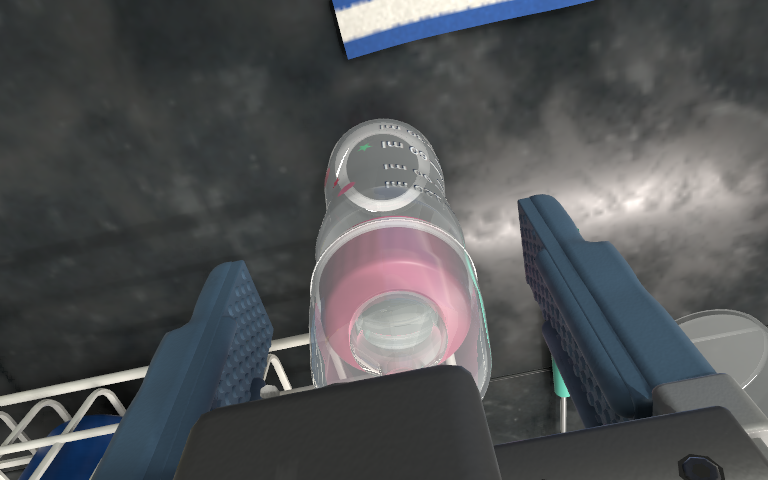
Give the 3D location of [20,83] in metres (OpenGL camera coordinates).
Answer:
(-0.149, 0.064, -0.214)

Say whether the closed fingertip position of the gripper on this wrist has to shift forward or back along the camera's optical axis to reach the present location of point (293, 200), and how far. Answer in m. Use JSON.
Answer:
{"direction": "forward", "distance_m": 0.087}

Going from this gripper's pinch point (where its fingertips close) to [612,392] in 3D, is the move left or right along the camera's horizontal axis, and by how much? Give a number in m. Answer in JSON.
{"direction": "right", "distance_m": 0.037}

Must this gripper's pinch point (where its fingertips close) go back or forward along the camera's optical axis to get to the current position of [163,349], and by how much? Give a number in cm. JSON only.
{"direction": "back", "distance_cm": 3.5}

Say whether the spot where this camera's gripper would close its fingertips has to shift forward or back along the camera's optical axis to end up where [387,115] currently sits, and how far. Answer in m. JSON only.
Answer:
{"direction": "forward", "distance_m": 0.068}

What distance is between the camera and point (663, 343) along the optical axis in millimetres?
90

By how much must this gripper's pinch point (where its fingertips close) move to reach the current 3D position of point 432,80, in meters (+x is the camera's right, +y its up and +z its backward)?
(0.019, 0.076, -0.062)

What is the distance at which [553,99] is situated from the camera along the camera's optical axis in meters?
0.23

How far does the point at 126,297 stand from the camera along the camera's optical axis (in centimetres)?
26.9

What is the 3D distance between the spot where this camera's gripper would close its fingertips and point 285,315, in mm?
136

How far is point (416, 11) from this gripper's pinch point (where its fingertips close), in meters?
0.11

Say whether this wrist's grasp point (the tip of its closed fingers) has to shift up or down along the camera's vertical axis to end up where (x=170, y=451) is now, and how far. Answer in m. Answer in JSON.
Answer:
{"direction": "down", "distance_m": 0.031}

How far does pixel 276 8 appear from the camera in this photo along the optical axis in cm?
20.4

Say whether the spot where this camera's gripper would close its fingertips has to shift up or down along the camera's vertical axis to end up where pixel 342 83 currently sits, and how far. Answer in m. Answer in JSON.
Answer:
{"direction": "up", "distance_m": 0.074}

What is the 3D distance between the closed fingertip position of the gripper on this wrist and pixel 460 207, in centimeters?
10.2

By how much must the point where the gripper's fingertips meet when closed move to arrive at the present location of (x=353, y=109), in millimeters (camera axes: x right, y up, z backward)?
(-14, 65, -67)

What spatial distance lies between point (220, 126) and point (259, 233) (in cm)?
5.4

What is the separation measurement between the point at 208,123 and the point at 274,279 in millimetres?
84

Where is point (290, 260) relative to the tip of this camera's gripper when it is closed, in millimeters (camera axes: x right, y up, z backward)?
(-48, -2, -103)

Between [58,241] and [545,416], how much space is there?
11.38 inches
